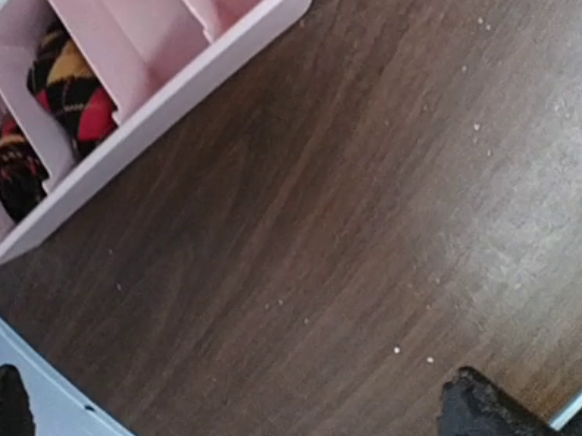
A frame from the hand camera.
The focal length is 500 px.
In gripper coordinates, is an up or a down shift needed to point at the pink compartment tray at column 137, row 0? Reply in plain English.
To aim directly at the pink compartment tray at column 137, row 0, the end effector must shift, in its own frame, up.
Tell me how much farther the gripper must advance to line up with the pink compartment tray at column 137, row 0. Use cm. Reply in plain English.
To be level with the pink compartment tray at column 137, row 0, the gripper must still advance 24.9 centimeters.
